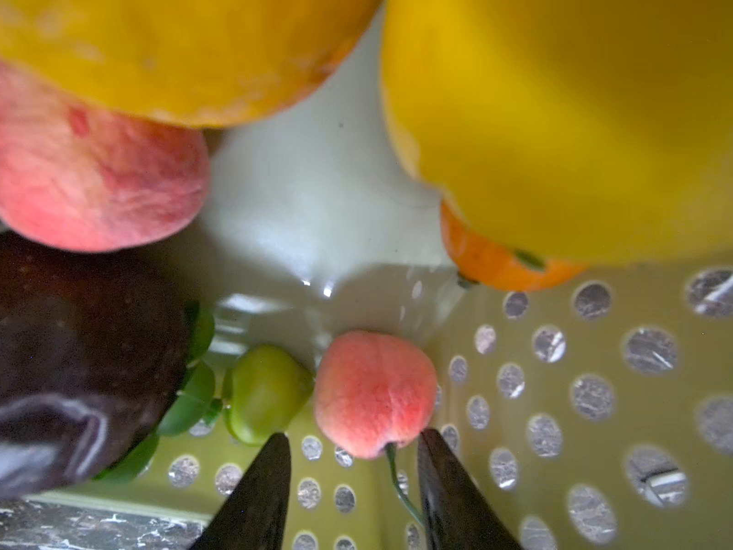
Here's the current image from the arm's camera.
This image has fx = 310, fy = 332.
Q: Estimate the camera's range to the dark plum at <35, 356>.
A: I'd estimate 5.6cm.
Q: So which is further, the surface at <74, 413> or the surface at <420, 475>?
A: That would be the surface at <420, 475>.
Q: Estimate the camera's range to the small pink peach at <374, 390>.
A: The depth is 9.7cm.
